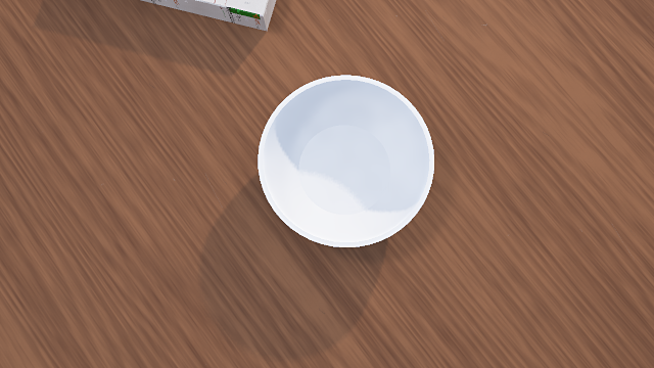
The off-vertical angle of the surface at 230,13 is 1 degree.
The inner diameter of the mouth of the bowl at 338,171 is 4.5 in.
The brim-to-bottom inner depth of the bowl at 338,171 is 1.4 in.
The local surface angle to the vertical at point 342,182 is 90 degrees.
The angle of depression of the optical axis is 80 degrees.
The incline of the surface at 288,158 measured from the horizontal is 41 degrees.
